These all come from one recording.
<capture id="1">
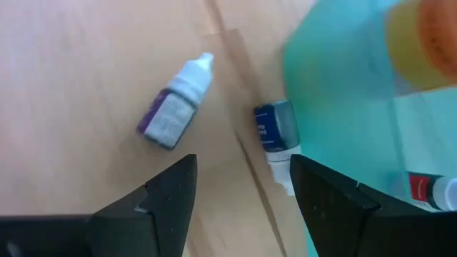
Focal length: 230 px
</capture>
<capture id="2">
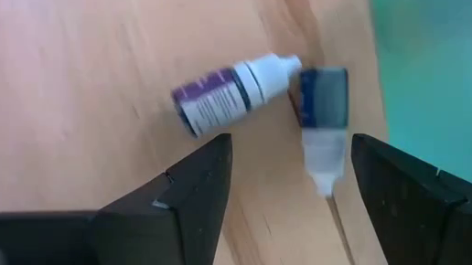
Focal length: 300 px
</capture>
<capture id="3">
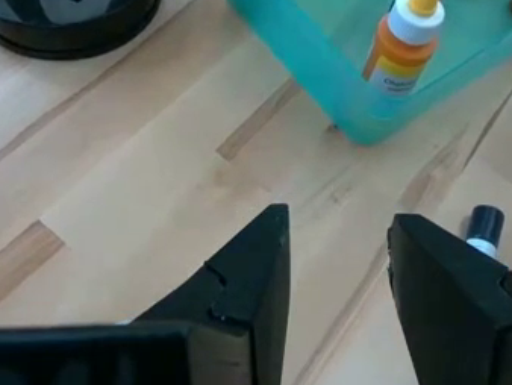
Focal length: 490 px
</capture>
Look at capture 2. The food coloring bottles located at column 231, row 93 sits 33 millimeters from the gripper's fingertips.
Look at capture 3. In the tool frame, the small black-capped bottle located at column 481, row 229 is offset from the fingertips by 96 millimeters to the right, 92 millimeters down and 158 millimeters forward.
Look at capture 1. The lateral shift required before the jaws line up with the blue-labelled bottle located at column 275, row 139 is 12 millimeters to the right.
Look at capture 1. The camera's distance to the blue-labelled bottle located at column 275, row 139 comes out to 112 millimeters.
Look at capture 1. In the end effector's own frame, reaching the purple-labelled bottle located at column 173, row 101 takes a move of 35 millimeters to the left, 30 millimeters up and 5 millimeters forward.
